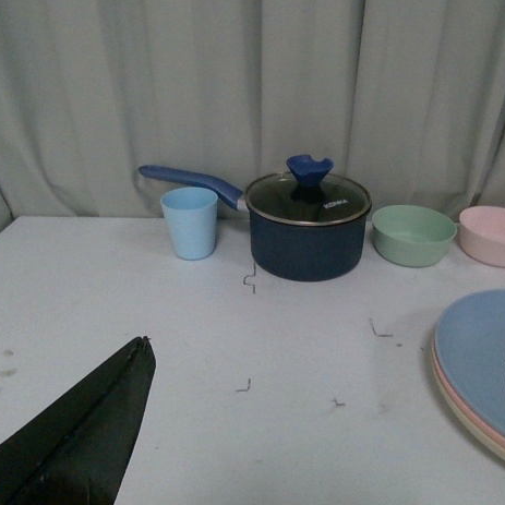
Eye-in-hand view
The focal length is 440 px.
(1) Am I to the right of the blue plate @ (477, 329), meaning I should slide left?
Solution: No
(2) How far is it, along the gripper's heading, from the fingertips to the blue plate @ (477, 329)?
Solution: Roughly 0.286 m ahead of the tips.
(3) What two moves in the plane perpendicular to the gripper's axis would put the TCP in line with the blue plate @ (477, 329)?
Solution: Go 0.203 m right and 0.241 m down.
